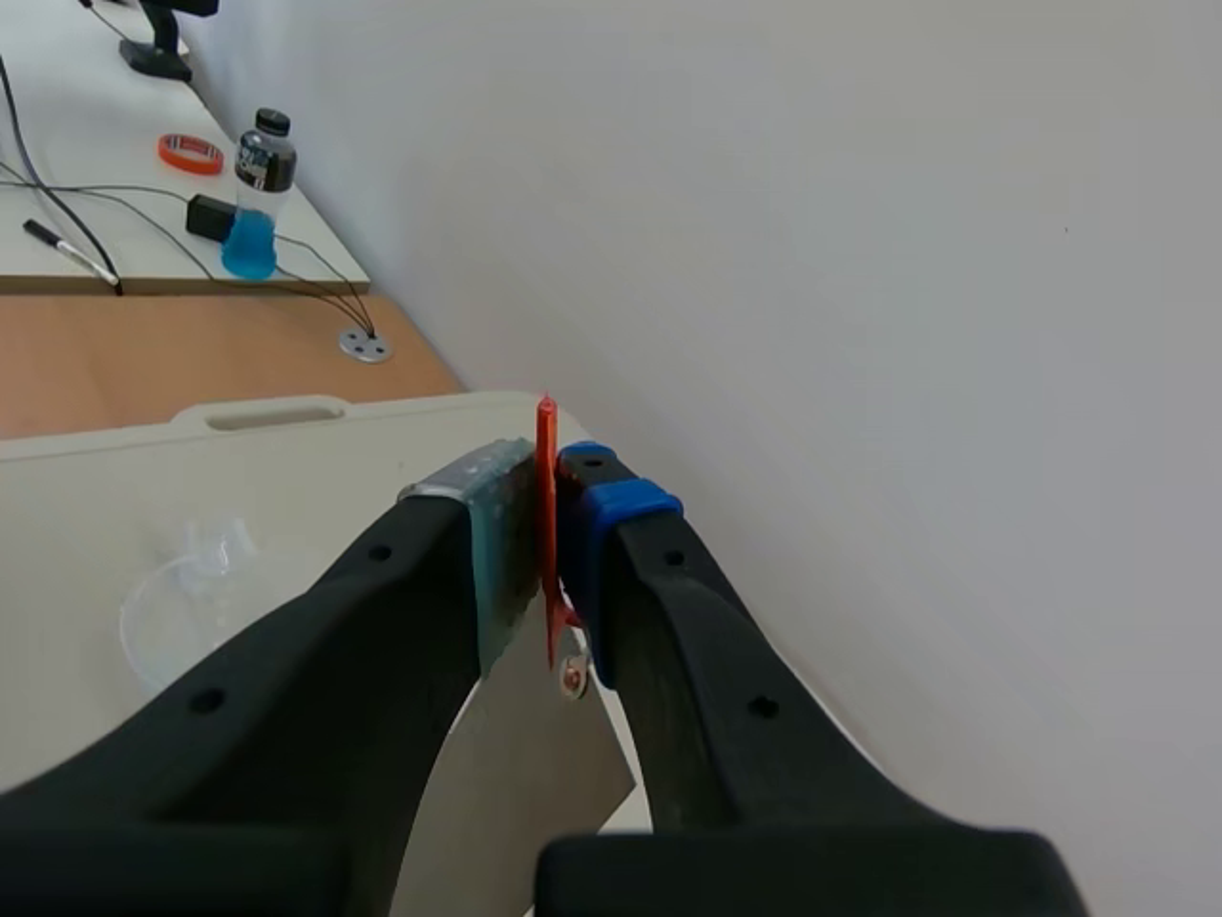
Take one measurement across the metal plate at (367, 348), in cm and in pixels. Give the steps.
Actual size ≈ 7.2 cm
Edge pixels: (340, 336), (389, 357)
Size in pixels = sqrt((389 - 340)^2 + (357 - 336)^2) = 53 px
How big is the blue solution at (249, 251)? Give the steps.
Actual size ≈ 8.9 cm
Edge pixels: (249, 211), (249, 277)
Size in pixels = 277 - 211 = 66 px
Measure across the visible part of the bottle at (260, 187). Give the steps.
Actual size ≈ 22.9 cm
Edge pixels: (242, 277), (276, 111)
Size in pixels = sqrt((276 - 242)^2 + (277 - 111)^2) = 169 px
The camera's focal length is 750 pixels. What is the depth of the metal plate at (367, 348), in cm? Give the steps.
Depth = focal length * actual size / size in pixels = 750 * 7.2 / 53 = 101.9 cm
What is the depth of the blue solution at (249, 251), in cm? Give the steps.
Depth = focal length * actual size / size in pixels = 750 * 8.9 / 66 = 101.1 cm
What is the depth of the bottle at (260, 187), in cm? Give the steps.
Depth = focal length * actual size / size in pixels = 750 * 22.9 / 169 = 101.6 cm
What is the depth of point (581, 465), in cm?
11.8
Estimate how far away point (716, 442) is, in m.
0.79
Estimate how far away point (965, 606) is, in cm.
63.8
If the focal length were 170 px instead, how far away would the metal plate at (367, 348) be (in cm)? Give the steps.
Depth = focal length * actual size / size in pixels = 170 * 7.2 / 53 = 23.1 cm
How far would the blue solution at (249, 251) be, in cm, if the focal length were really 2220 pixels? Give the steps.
Depth = focal length * actual size / size in pixels = 2220 * 8.9 / 66 = 299.4 cm
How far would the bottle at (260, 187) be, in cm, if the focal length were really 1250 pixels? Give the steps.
Depth = focal length * actual size / size in pixels = 1250 * 22.9 / 169 = 169.4 cm
